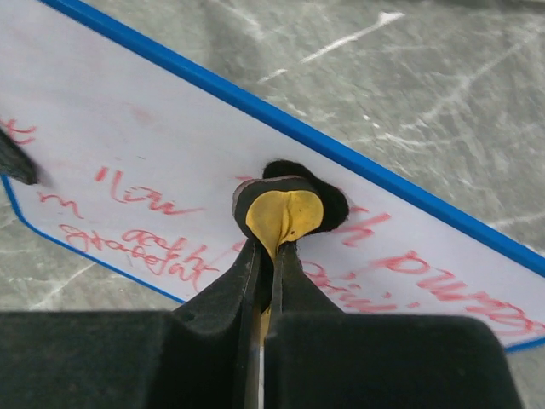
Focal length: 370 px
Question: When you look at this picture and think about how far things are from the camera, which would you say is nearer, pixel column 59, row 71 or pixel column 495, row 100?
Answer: Pixel column 59, row 71.

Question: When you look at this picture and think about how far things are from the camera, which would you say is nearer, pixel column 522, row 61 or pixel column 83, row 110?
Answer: Pixel column 83, row 110.

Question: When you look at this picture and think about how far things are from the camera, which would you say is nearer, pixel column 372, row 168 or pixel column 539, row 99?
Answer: Pixel column 372, row 168.

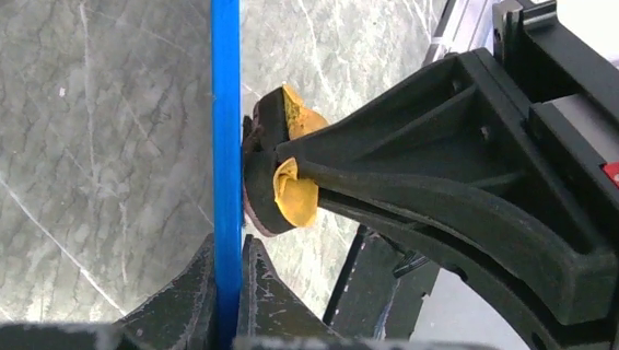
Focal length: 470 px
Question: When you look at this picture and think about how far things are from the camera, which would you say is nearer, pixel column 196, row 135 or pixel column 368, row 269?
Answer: Pixel column 196, row 135.

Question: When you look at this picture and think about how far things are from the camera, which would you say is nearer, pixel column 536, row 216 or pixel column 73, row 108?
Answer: Pixel column 536, row 216.

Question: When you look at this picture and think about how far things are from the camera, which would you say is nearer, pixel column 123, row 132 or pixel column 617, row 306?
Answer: Pixel column 617, row 306.

